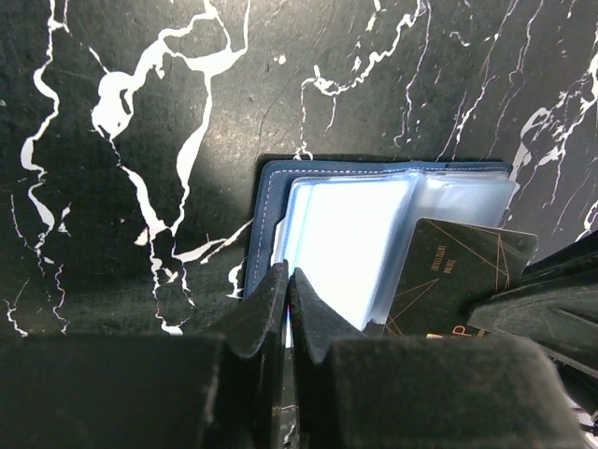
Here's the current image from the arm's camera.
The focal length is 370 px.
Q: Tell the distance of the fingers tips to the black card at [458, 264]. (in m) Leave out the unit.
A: 0.088
